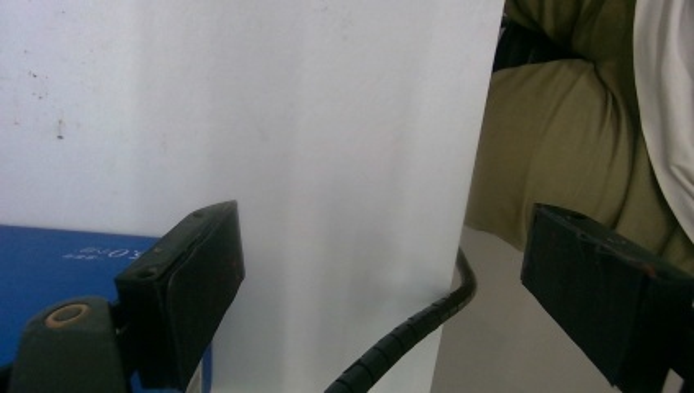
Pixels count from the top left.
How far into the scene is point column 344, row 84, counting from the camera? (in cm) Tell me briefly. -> Approximately 18.3 centimeters.
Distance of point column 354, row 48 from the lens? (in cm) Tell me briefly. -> 18.0 centimeters or so.
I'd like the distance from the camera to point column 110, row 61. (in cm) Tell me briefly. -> I'd estimate 17.8 centimeters.
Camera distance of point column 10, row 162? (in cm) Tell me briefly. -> It's roughly 18.7 centimeters from the lens.
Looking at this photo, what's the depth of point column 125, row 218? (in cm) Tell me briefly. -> It's roughly 19.4 centimeters from the lens.
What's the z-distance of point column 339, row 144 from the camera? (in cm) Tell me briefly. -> That's 18.9 centimeters.
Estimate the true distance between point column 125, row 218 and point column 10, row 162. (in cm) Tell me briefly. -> 6.4 centimeters
